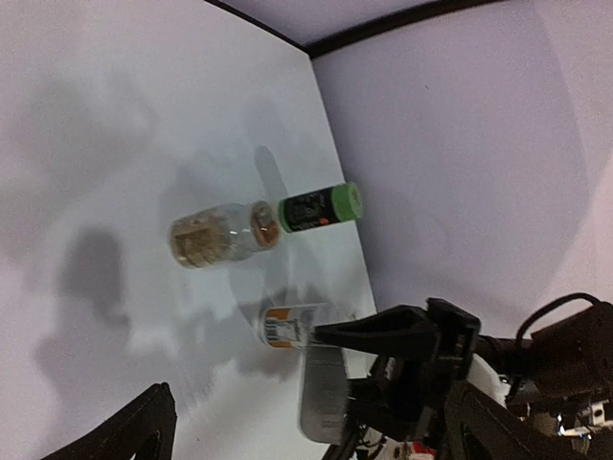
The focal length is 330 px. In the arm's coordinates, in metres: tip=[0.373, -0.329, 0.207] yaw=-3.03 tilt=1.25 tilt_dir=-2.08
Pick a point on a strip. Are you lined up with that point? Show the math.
Strip: at (324, 388)
Going straight down, the gripper lands at: (75, 373)
Gap right in the picture ≈ 0.053 m
Gap up in the picture ≈ 0.004 m
Picture right, in the arm's axes = (cos(yaw), sin(yaw)) = (cos(-3.03), sin(-3.03)) = (-0.994, -0.111)
Picture up, in the arm's axes = (-sin(yaw), cos(yaw)) = (0.111, -0.994)
Move = gap right × picture right + gap up × picture up = 0.053 × (-0.994, -0.111) + 0.004 × (0.111, -0.994) = (-0.052, -0.010) m
New position = tip + move = (0.373, -0.329) + (-0.052, -0.010) = (0.321, -0.339) m
Distance to move = √((-0.052)² + (-0.010)²) = 0.053 m
Lined up (within 0.02 m)? 0.053 ≥ 0.02, so no
